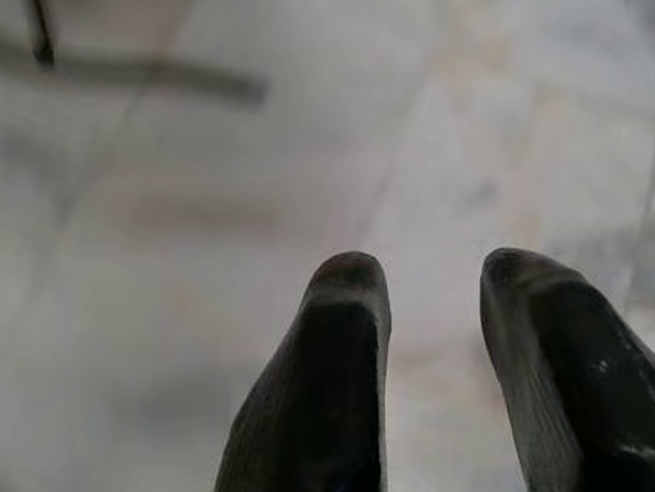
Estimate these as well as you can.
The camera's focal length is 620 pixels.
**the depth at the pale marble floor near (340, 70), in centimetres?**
82.5 cm.

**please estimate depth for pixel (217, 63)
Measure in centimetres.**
84.2 cm.

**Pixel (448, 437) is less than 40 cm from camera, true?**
No.

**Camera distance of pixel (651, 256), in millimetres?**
728 mm.

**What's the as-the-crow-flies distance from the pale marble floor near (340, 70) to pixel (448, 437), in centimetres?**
48.6 cm.

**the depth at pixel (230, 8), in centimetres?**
86.4 cm.

